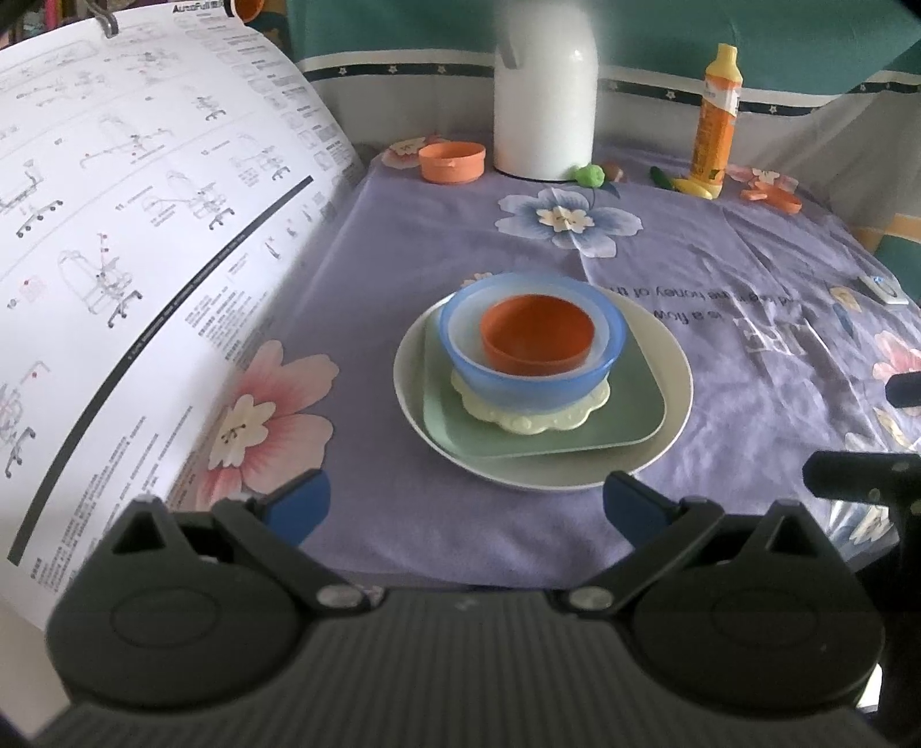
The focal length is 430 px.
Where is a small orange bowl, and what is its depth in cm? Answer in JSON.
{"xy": [532, 334], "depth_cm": 25.7}
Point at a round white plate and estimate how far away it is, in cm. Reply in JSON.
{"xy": [570, 471], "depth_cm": 21.1}
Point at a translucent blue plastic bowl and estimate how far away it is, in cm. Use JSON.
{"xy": [525, 396], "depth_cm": 21.2}
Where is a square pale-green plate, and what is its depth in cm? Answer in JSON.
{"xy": [631, 416], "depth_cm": 23.2}
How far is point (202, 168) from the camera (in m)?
0.358
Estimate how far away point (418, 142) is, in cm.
63.8
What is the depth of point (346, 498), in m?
0.223
